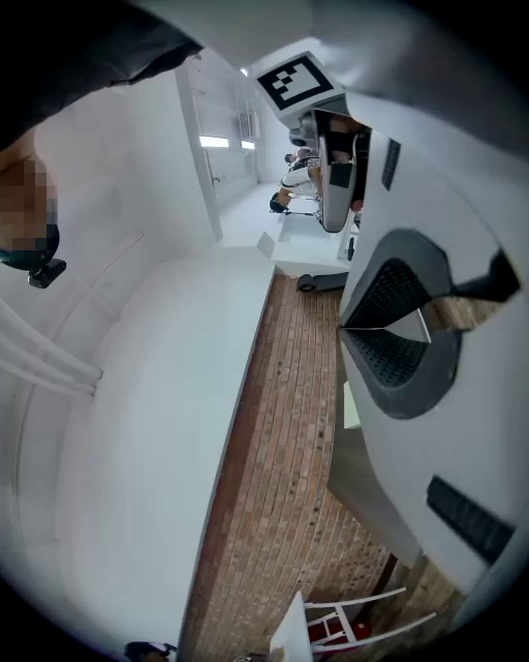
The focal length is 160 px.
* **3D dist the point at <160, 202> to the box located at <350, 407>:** 100 in.
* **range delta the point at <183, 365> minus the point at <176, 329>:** -8 in.
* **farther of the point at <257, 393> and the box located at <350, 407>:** The point at <257, 393>.
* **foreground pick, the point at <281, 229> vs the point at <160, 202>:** The point at <160, 202>.
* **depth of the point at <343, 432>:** 30 in.
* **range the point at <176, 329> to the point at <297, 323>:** 43 in.
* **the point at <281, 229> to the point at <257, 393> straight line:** 90 in.
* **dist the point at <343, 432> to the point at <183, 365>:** 46 in.
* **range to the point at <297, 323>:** 54 in.
